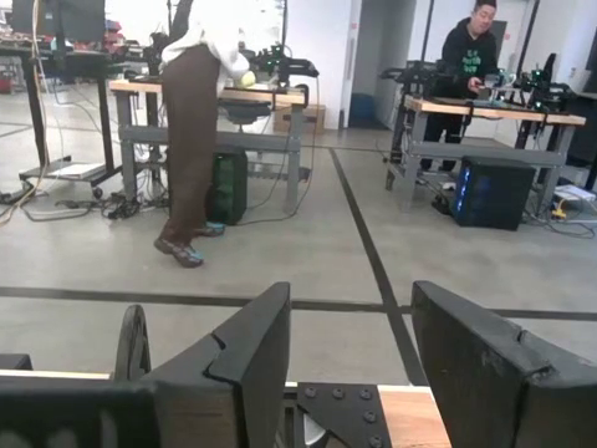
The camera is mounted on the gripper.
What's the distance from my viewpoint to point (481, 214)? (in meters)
2.87 m.

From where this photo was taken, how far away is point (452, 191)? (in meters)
3.17 m.

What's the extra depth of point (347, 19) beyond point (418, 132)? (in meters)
1.93 m.

